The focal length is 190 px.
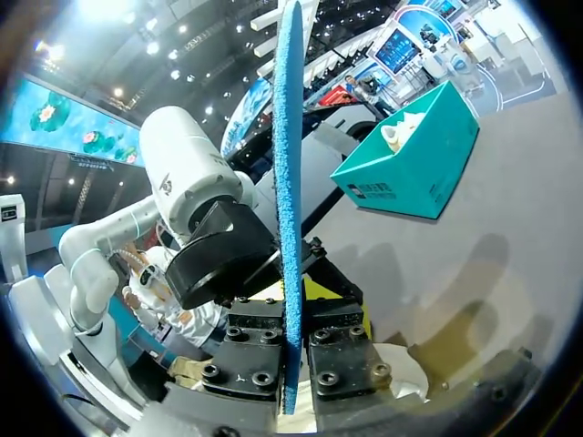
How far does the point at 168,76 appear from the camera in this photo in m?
3.332

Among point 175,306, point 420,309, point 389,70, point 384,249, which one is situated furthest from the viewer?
point 389,70

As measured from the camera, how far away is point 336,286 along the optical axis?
0.147 m

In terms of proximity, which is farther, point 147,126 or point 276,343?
point 147,126

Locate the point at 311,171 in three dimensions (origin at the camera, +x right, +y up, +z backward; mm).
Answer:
(217, 518, -2582)

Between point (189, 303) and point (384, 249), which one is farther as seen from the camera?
point (384, 249)

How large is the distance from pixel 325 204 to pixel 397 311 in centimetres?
248.9

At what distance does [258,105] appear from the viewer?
514.6 cm

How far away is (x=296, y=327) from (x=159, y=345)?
2.489m

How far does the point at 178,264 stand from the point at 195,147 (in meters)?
0.138

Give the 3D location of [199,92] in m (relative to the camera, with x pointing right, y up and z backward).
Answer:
(-2.818, 3.419, -4.354)

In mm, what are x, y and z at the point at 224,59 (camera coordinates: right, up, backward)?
(-2092, 4407, -4113)

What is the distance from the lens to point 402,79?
14.323 ft

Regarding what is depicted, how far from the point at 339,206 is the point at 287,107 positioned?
0.788m

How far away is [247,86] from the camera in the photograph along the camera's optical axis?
4.910 meters

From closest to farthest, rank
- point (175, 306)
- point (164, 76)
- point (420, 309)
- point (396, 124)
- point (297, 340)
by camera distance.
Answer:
point (297, 340) → point (420, 309) → point (396, 124) → point (175, 306) → point (164, 76)

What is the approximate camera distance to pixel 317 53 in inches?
202.79

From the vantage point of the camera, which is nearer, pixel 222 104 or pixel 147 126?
pixel 147 126

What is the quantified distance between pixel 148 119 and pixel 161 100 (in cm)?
564.8

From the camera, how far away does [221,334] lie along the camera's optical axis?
3.270ft

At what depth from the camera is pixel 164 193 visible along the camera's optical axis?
164mm

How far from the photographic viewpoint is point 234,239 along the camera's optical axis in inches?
5.27

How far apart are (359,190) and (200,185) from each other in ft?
1.365
